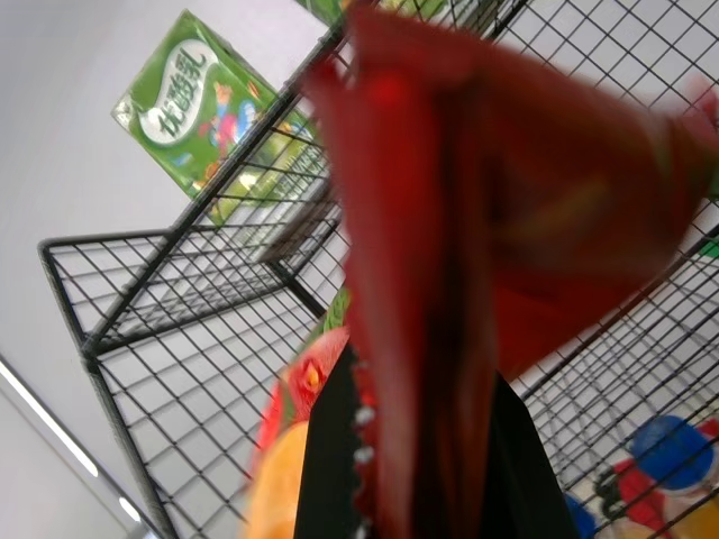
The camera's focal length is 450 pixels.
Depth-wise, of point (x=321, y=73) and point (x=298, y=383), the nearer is point (x=321, y=73).
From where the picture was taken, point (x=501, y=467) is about 6.5 centimetres away.
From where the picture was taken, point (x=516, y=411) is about 7.3 centimetres away.
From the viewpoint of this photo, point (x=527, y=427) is 7.2 centimetres away.
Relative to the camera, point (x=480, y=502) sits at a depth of 6.4 centimetres.
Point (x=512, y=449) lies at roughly 6.7 centimetres from the camera.
